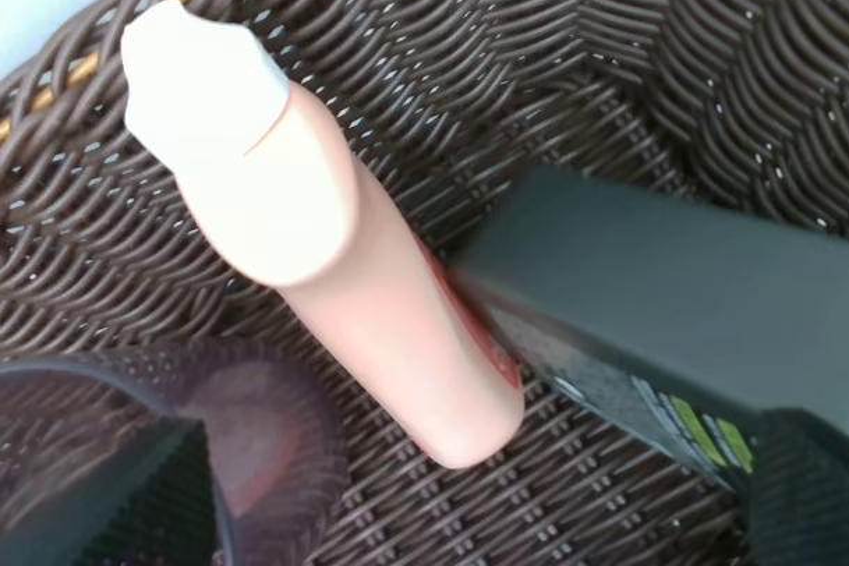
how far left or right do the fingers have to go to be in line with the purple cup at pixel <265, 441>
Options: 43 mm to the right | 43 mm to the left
43 mm to the left
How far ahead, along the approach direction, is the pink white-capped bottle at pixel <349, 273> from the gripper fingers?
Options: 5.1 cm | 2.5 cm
5.1 cm
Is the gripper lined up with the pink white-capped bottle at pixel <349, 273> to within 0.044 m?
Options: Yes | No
Yes
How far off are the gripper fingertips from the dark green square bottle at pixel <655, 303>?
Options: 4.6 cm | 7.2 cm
4.6 cm
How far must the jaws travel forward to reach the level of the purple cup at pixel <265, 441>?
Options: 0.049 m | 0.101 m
0.049 m
